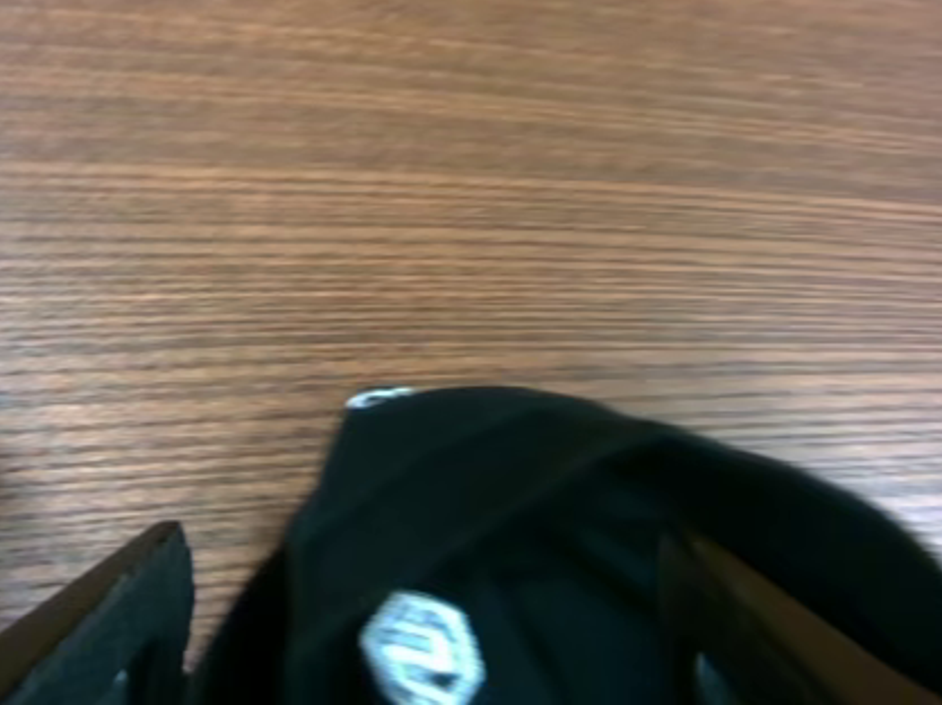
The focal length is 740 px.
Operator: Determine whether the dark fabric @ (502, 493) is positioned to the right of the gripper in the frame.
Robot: Yes
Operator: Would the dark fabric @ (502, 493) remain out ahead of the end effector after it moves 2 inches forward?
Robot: No
